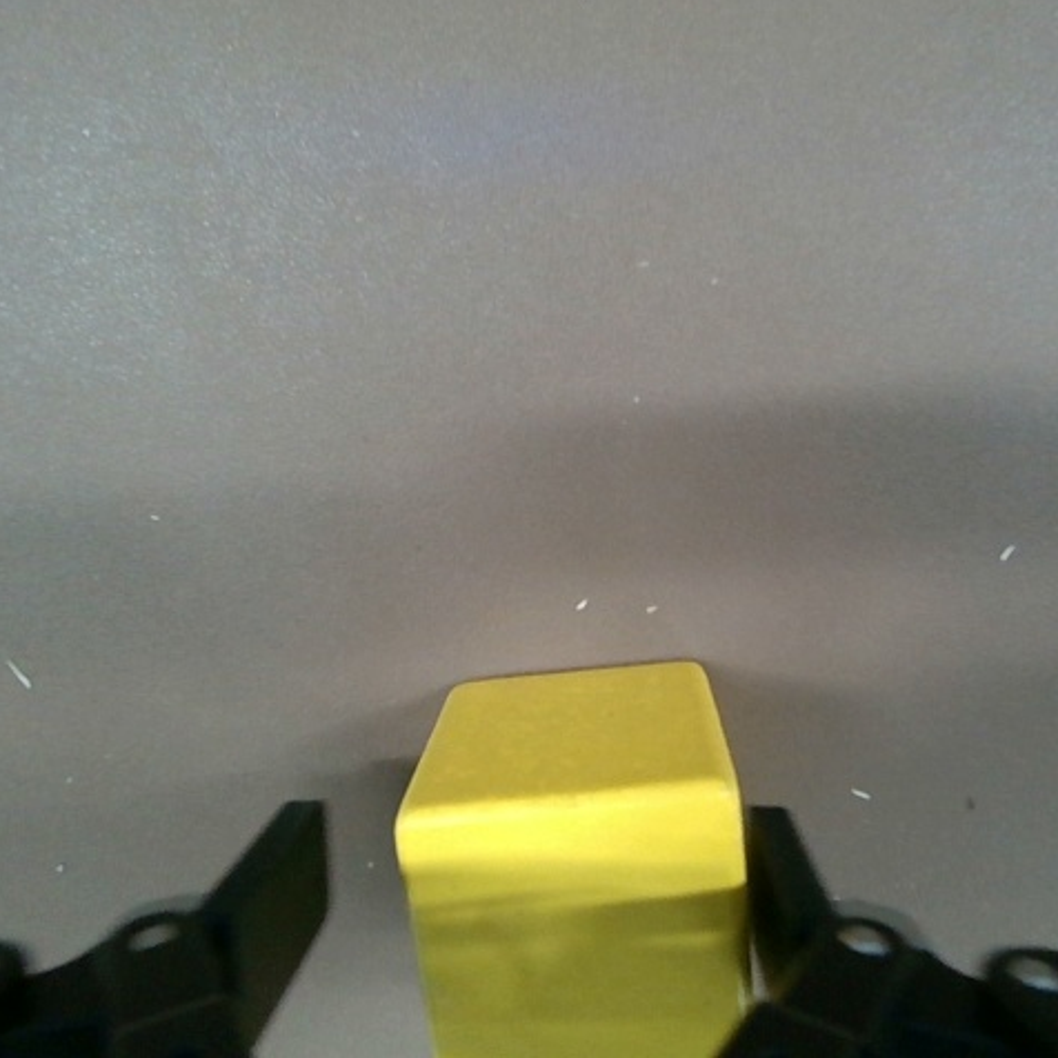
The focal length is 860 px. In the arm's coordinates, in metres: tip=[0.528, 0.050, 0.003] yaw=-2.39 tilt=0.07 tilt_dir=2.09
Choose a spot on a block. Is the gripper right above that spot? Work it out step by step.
Block: at (572, 870)
Going straight down, the gripper lands at: (544, 841)
Error right in the picture ≈ 0.007 m
Error up in the picture ≈ 0.018 m (as if seen from straight overhead; perspective puts the point's pixel below the landing spot)
Picture right, in the arm's axes = (cos(yaw), sin(yaw)) = (cos(-2.39), sin(-2.39)) = (-0.731, -0.683)
Picture up, in the arm's axes = (-sin(yaw), cos(yaw)) = (0.683, -0.731)
Move = error right × picture right + error up × picture up = 0.007 × (-0.731, -0.683) + 0.018 × (0.683, -0.731) = (0.007, -0.018) m
Goal = tip + move = (0.528, 0.050) + (0.007, -0.018) = (0.535, 0.032) m
Distance to move = √(0.007² + (-0.018)²) = 0.019 m
Lined up (within 0.02 m)? 0.019 < 0.02, so yes
